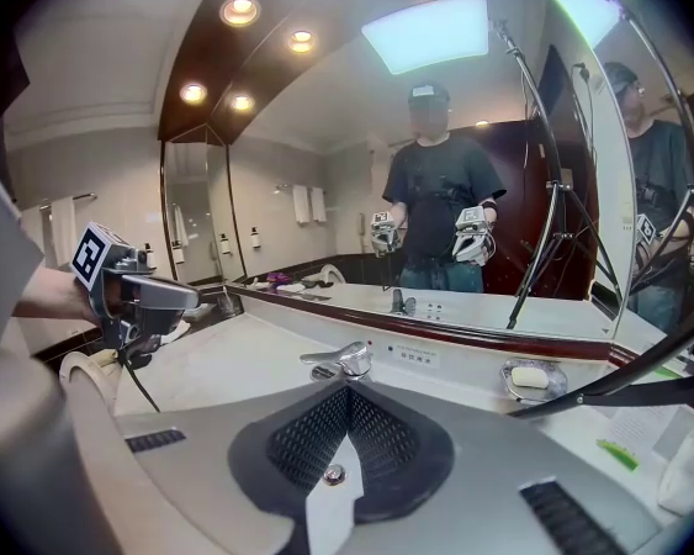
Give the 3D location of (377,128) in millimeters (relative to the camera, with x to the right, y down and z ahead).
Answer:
(309, -1533, 1625)

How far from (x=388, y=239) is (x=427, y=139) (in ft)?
1.718

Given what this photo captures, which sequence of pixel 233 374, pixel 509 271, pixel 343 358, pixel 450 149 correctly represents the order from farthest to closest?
pixel 509 271 > pixel 450 149 > pixel 233 374 > pixel 343 358

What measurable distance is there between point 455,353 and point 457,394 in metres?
0.082

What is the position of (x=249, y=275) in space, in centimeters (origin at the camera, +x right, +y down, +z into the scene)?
(-79.9, -1.9, 143.5)

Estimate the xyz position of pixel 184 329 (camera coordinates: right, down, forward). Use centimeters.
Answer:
(-74.8, 23.4, 68.1)

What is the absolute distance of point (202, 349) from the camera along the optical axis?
1.783 ft

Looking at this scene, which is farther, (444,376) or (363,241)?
(363,241)

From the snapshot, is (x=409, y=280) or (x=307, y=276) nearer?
(x=409, y=280)

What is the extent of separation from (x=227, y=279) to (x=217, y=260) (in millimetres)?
192

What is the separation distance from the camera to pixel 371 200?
1850 mm

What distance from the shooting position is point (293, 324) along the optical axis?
605 mm

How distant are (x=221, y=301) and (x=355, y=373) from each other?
90.7cm

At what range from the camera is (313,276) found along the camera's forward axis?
1782mm

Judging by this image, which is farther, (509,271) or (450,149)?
(509,271)

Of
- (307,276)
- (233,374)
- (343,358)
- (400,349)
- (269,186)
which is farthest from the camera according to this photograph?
(307,276)

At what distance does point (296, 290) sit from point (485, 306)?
1.037m

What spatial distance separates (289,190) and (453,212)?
1.480 meters

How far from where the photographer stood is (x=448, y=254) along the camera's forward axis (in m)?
0.784

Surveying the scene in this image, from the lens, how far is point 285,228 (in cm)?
166.8

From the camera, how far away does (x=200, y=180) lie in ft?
3.845

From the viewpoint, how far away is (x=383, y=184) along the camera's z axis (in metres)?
1.917

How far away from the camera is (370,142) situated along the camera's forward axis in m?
1.691
